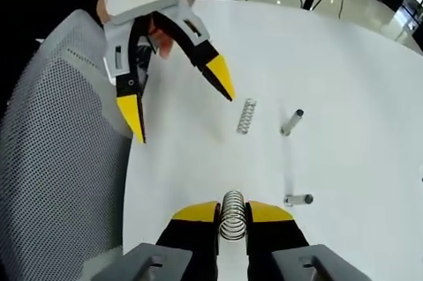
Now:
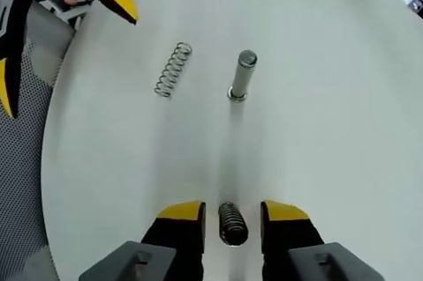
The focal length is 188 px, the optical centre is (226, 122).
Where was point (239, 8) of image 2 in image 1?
[278, 71]
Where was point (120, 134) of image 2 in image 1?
[213, 157]
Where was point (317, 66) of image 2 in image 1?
[329, 110]
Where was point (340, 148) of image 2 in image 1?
[346, 160]
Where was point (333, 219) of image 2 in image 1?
[346, 205]
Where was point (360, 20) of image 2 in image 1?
[357, 69]
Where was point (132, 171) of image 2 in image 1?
[224, 181]
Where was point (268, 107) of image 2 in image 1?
[303, 139]
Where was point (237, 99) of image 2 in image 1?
[285, 134]
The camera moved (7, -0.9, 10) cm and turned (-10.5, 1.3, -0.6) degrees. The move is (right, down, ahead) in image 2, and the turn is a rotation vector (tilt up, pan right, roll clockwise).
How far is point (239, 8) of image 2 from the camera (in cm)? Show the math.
Same point in image 1: (278, 71)
Lens distortion: too large to triangulate
Depth by eye ≈ 19.0 cm
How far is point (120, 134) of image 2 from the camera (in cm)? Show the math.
Same point in image 1: (213, 157)
Lens distortion: too large to triangulate
Depth by eye ≈ 14.5 cm
